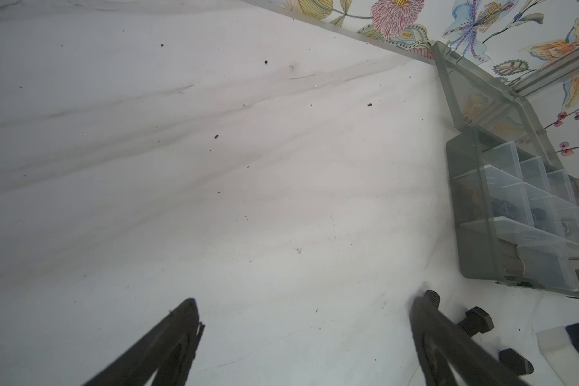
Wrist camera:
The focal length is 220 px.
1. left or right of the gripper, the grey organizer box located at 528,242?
Right
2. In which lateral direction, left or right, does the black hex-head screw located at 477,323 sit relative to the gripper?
Right
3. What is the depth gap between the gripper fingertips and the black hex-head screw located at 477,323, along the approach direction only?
8.9 centimeters
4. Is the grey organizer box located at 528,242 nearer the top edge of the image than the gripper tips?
Yes
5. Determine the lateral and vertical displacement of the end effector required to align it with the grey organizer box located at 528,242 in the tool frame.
Right by 32.6 centimeters, down by 12.1 centimeters
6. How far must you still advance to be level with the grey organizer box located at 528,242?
18.6 centimeters
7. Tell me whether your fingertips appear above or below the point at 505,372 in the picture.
Above
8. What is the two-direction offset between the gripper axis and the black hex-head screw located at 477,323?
Right by 19.2 centimeters, down by 14.9 centimeters
